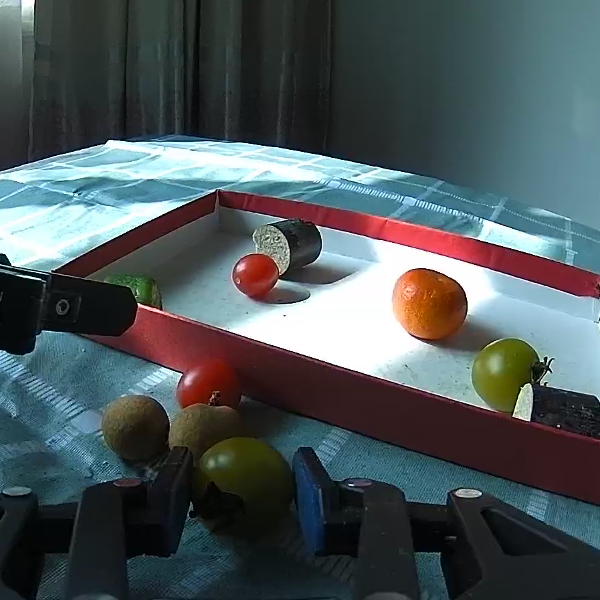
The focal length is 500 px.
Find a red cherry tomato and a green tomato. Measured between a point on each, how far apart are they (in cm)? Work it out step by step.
Red cherry tomato: at (255, 272), depth ≈ 29.3 cm
Green tomato: at (245, 483), depth ≈ 12.7 cm
Gap in the image plane ≈ 7.7 cm
Depth gap = 29.3 - 12.7 = 16.6 cm
Total distance = √(gap in the image plane² + depth gap²) = √(7.7² + 16.6²) = 18.3 cm
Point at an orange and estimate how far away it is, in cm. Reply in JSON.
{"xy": [427, 300], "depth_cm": 25.4}
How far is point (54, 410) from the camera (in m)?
0.211
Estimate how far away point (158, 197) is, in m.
0.485
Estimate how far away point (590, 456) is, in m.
0.154
